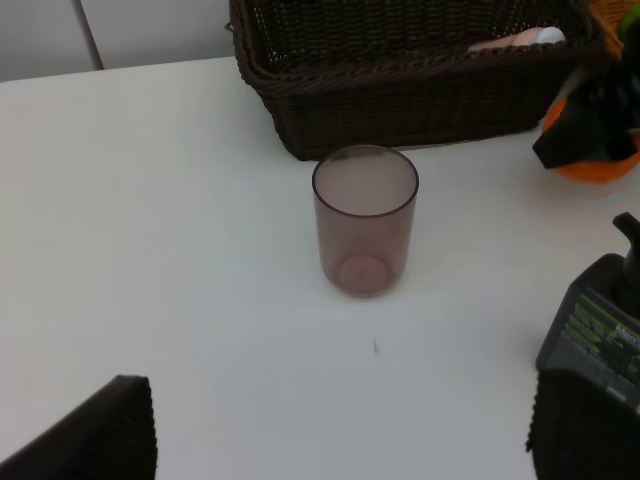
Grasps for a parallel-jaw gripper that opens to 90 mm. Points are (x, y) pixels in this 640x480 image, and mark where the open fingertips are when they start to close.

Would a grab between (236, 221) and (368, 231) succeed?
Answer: No

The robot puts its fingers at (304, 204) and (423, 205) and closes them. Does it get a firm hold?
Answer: Yes

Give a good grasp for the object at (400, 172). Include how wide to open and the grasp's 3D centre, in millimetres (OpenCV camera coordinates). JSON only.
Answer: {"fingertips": [[298, 207], [430, 211]], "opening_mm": 90, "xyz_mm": [30, -19, 413]}

